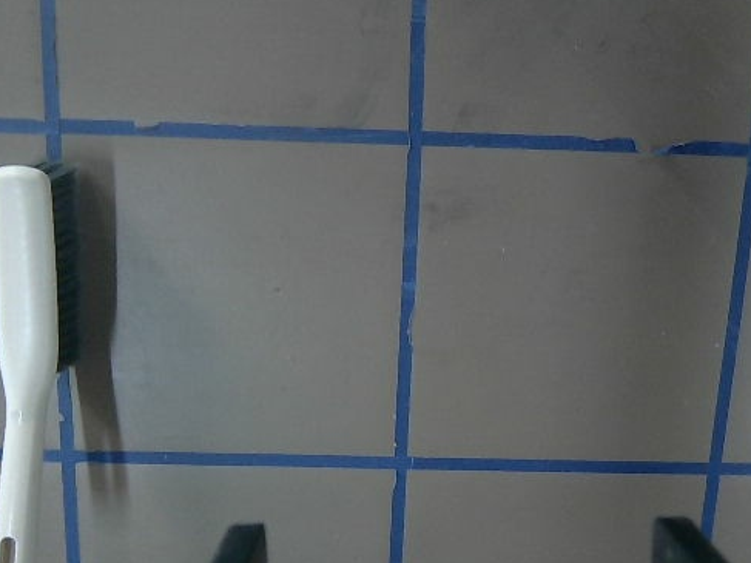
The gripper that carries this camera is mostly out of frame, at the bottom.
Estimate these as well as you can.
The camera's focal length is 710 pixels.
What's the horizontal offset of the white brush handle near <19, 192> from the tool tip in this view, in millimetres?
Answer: left 247 millimetres
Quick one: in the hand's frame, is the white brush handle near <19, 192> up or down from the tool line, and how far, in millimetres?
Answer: up 89 millimetres
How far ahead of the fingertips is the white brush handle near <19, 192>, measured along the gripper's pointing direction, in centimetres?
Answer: 28.3 centimetres
